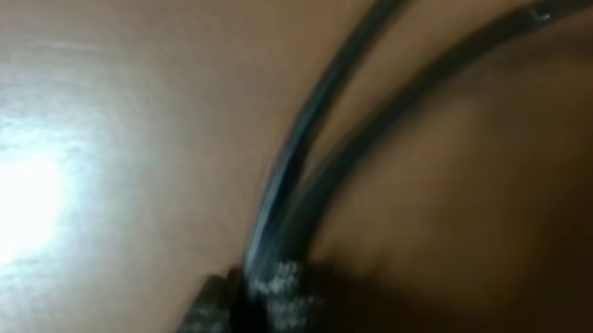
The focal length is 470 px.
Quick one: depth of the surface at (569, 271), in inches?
4 in

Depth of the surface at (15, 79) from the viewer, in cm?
9 cm

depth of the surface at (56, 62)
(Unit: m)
0.09 m

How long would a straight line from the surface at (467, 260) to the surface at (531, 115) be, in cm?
3 cm

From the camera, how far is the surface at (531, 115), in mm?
99 mm

